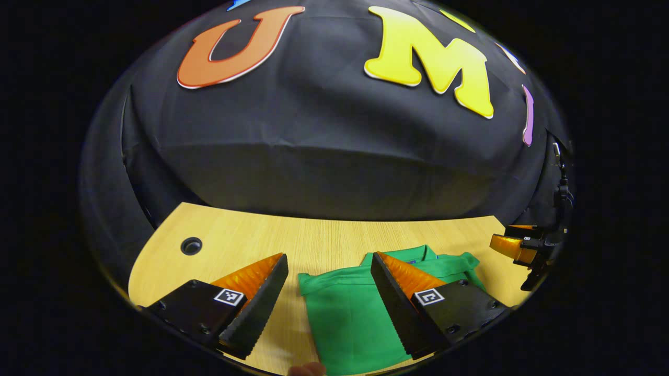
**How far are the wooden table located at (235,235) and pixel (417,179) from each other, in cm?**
Around 40.5 centimeters.

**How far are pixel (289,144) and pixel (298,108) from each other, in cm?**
Around 7.4 centimeters.

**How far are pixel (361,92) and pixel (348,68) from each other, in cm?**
Around 5.6 centimeters.

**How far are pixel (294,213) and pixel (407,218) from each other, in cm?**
Around 27.2 centimeters.

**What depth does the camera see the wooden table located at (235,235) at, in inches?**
Around 11.8 inches.

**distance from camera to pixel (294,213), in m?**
Around 0.363 meters.

